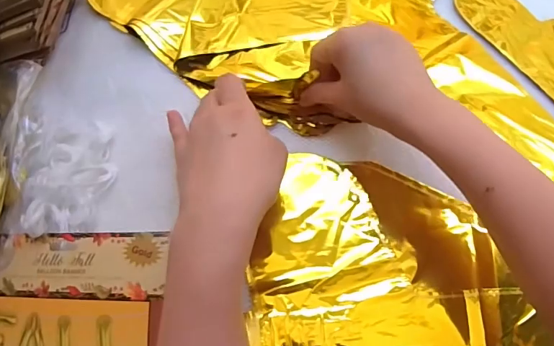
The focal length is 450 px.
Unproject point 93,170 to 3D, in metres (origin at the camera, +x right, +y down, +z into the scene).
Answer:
(-0.164, -0.010, 0.374)

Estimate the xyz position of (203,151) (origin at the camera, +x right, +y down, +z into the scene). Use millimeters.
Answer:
(-50, -16, 300)

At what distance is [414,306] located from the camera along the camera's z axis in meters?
0.328

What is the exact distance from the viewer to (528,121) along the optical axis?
0.407 meters

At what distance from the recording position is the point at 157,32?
44.0 cm

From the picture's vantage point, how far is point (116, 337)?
12.10 inches

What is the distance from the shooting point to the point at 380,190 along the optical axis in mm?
421

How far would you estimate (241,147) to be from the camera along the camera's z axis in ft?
0.969

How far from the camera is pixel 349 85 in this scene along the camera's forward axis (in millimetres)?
330

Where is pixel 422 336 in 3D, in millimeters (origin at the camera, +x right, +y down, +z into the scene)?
(114, 127, 317)

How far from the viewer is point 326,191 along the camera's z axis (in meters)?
0.370

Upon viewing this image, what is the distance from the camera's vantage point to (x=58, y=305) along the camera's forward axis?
0.317 meters

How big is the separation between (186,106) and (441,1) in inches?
12.35
